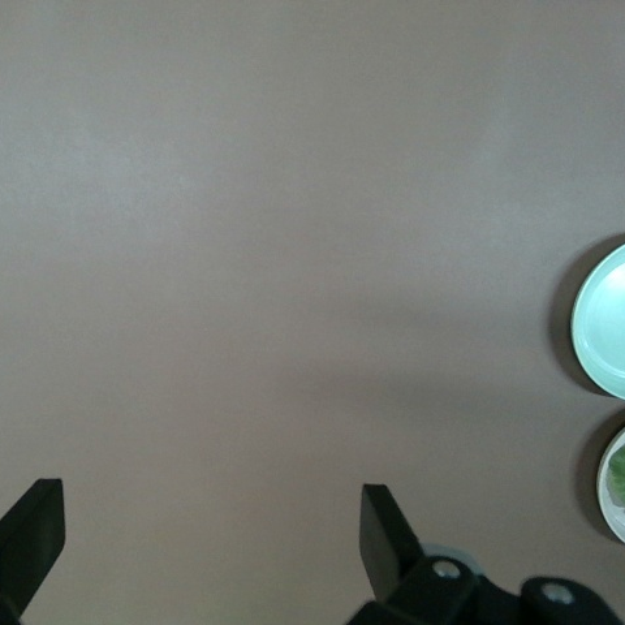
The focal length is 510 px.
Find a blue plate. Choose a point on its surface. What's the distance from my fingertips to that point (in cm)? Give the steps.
Where the fingertips would meet: at (213, 508), depth ≈ 16.4 cm
Blue plate: at (615, 309), depth ≈ 57.8 cm
Ahead = object depth - fingertip depth = 57.8 - 16.4 = 41.4 cm
Right of the fingertips ≈ 43.8 cm
Down from the fingertips ≈ -7.2 cm
Straight-line distance = sqrt(ahead^2 + right^2 + down^2) = sqrt(41.4^2 + 43.8^2 + (-7.2)^2) = 60.7 cm
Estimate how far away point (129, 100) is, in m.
0.562
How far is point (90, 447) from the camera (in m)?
0.631
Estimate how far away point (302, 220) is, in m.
0.578
